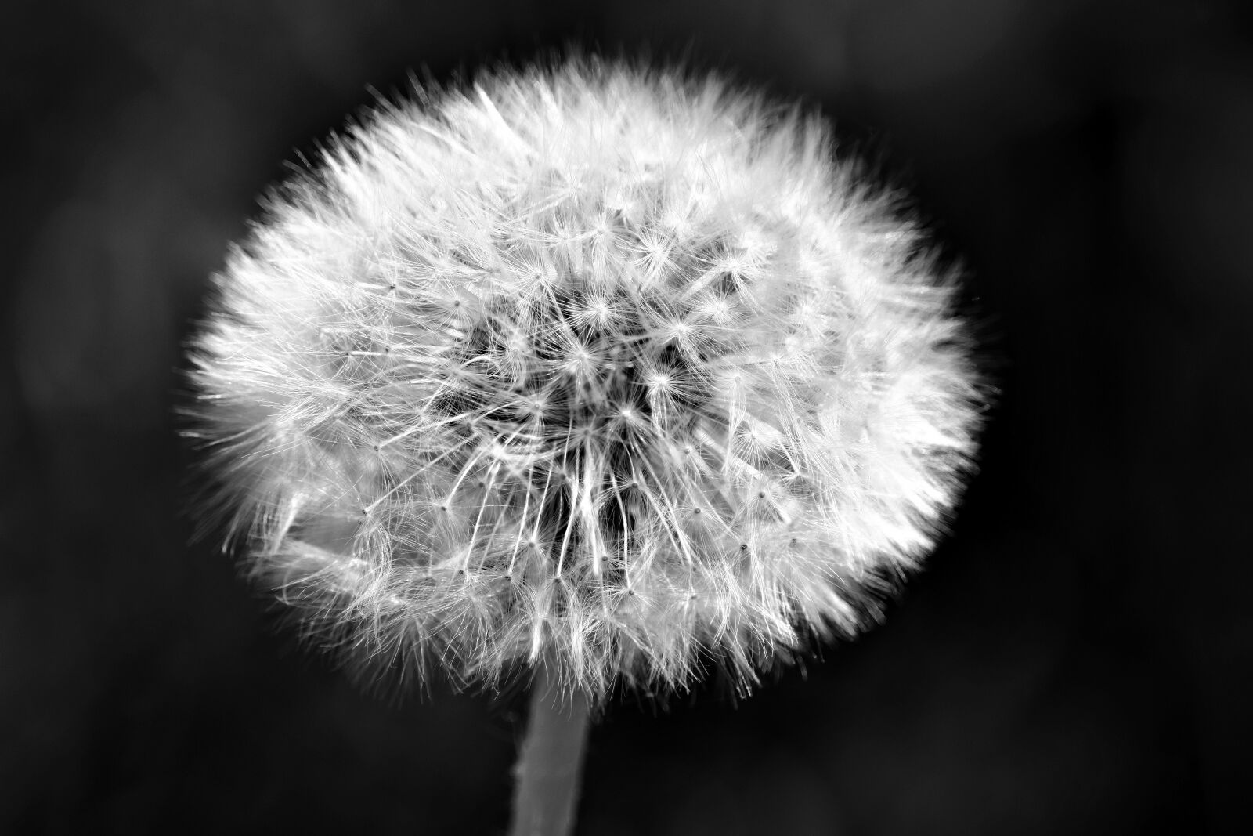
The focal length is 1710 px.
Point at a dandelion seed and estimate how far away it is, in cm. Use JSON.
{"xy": [582, 381], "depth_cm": 9.6}
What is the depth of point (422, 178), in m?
0.105
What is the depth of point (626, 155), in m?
0.104
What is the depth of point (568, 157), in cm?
10.3
